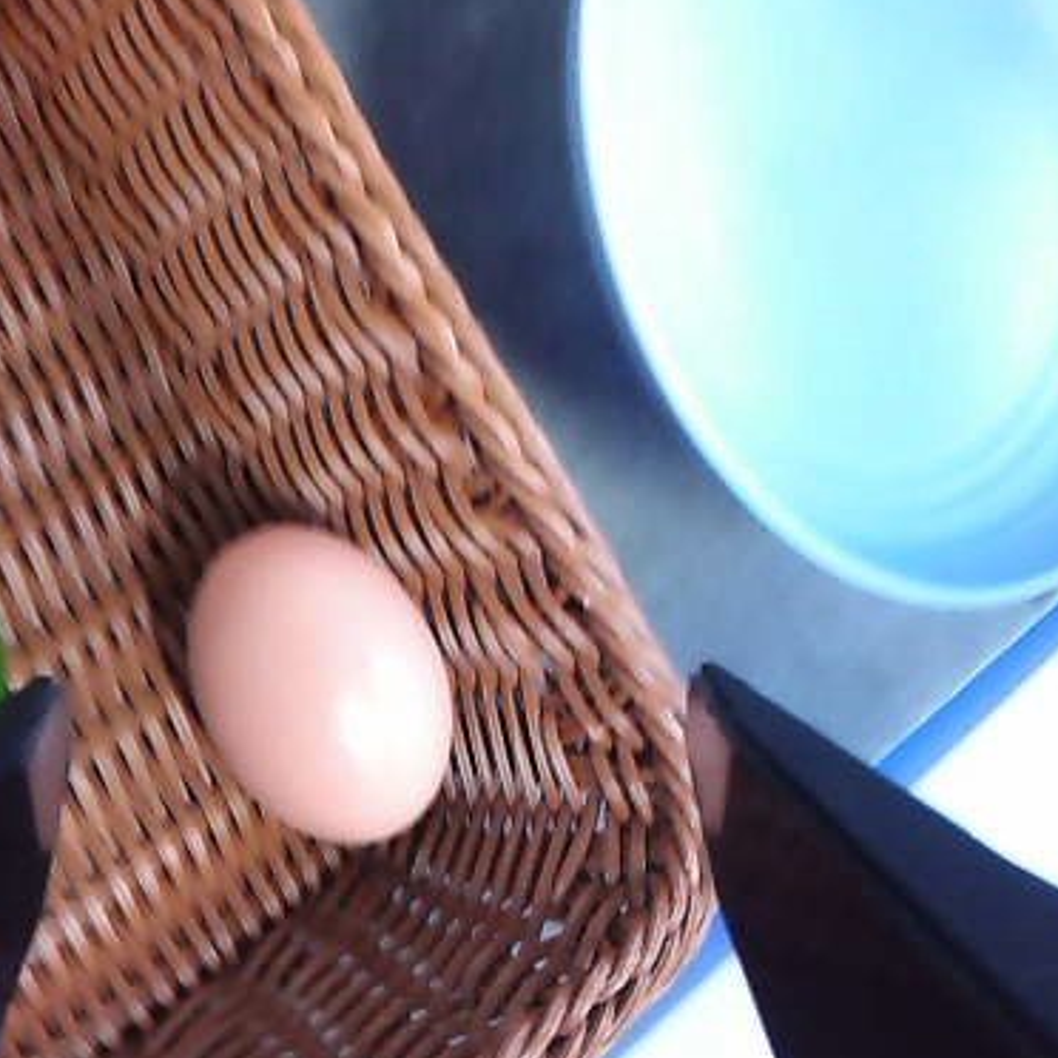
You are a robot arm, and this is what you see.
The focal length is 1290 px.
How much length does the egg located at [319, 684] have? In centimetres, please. 6.0 cm
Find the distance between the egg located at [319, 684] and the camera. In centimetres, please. 22.7 cm
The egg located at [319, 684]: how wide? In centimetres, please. 4.3 cm
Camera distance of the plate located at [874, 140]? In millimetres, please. 374 mm
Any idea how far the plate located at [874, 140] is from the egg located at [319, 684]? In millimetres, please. 245 mm
